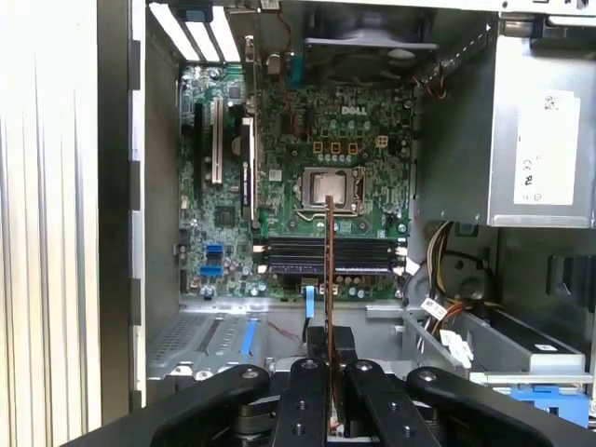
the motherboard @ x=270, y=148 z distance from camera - 0.390 m
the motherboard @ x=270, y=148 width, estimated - 0.245 m
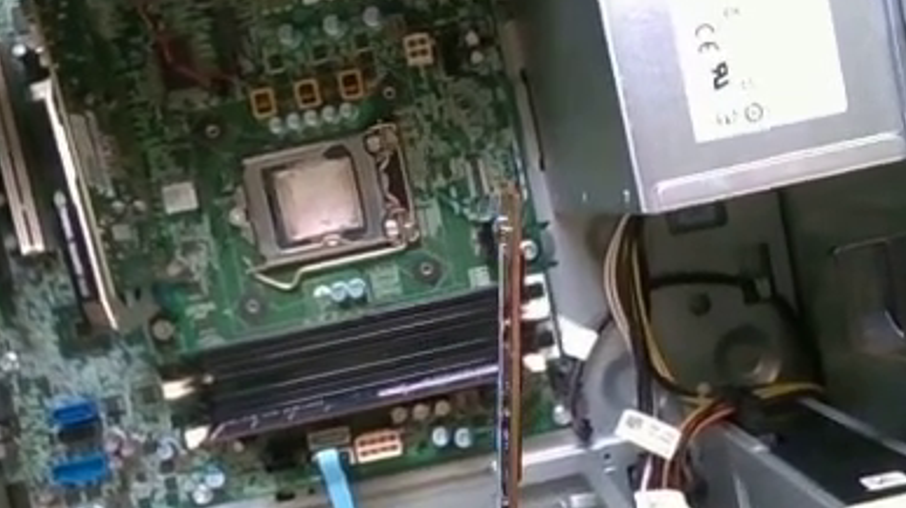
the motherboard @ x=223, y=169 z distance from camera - 0.388 m
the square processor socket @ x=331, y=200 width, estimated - 0.047 m
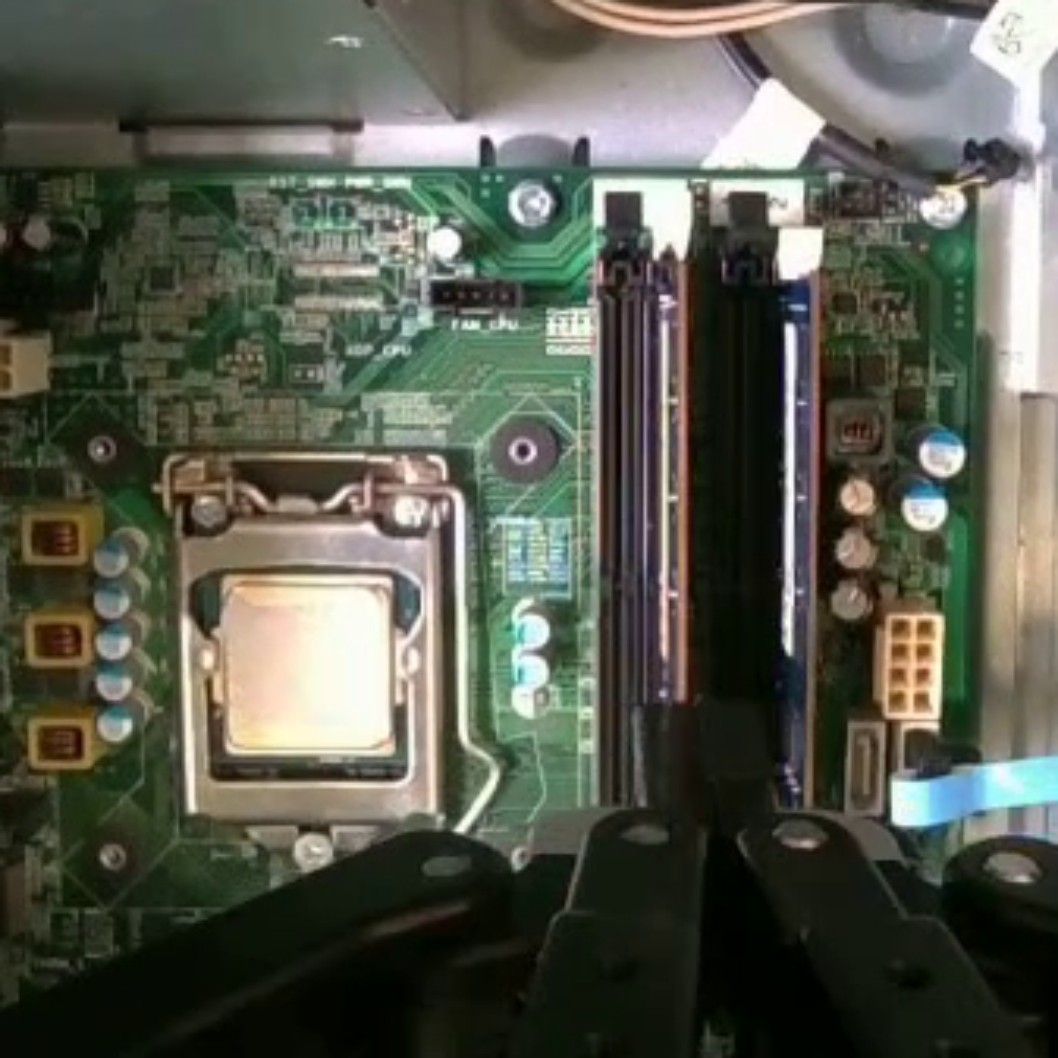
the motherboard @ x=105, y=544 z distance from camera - 0.215 m
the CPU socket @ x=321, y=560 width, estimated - 0.047 m
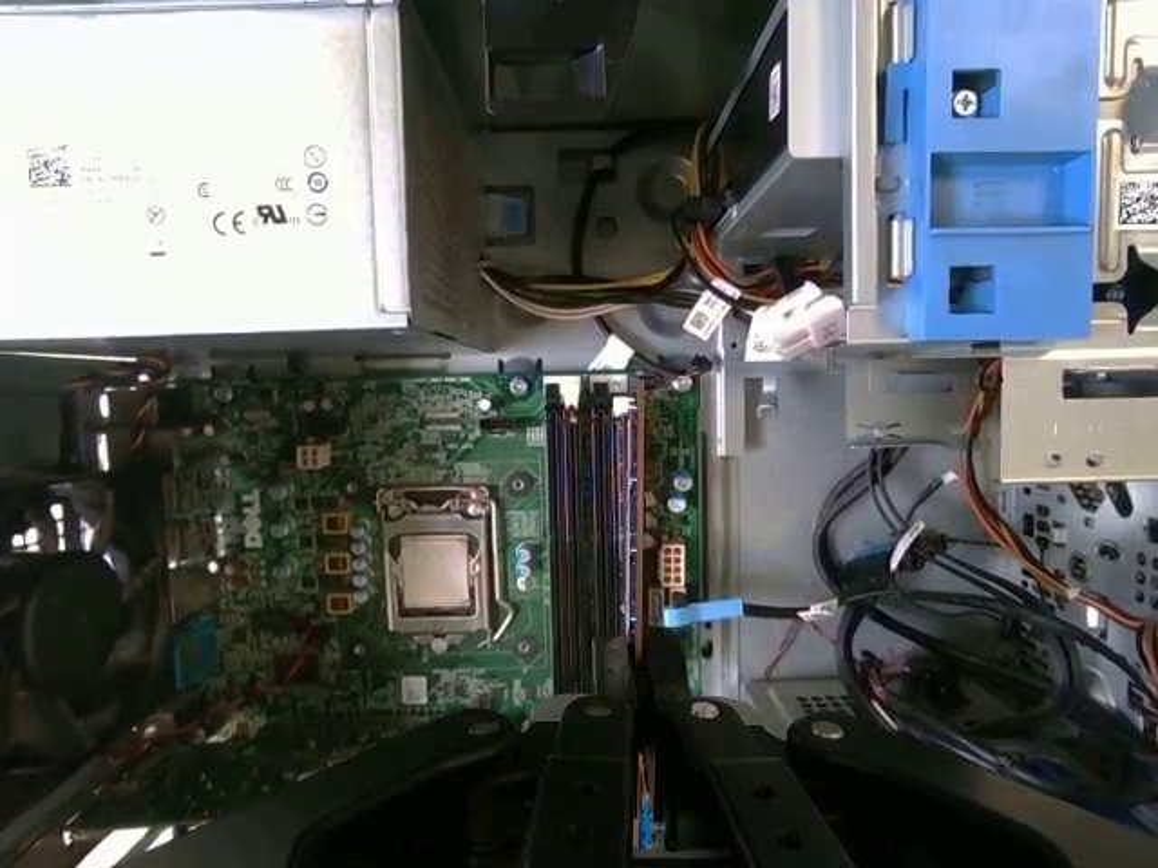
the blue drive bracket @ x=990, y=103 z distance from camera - 0.160 m
